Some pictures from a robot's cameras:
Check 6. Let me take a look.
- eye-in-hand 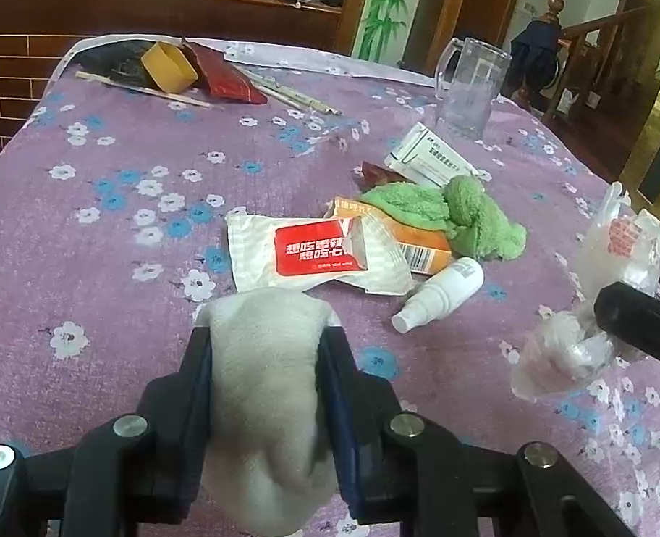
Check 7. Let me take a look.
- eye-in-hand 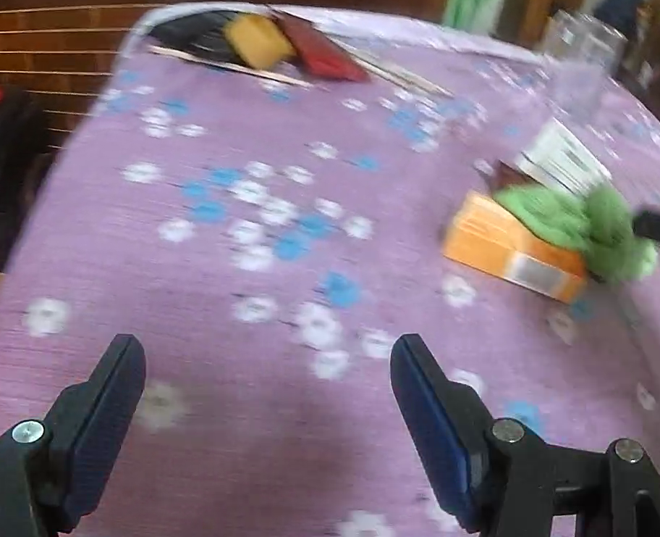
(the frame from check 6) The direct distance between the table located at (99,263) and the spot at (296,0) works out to 30.8 inches.
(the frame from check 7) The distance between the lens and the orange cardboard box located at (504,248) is 11.1 inches.
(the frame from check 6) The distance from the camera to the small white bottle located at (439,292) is 12.1 inches.
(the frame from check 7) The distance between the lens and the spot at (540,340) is 10.3 inches.
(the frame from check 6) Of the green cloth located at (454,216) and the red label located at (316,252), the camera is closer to the red label.
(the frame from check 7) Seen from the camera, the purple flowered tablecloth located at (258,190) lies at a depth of 12.2 inches.
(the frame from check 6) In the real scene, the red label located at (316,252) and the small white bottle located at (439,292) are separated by 3.6 inches, point to point.
